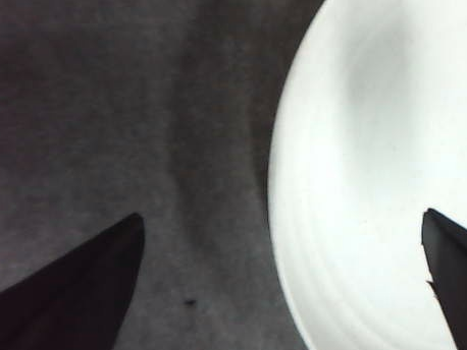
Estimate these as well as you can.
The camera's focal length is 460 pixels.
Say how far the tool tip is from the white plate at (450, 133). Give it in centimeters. 8.8 cm.
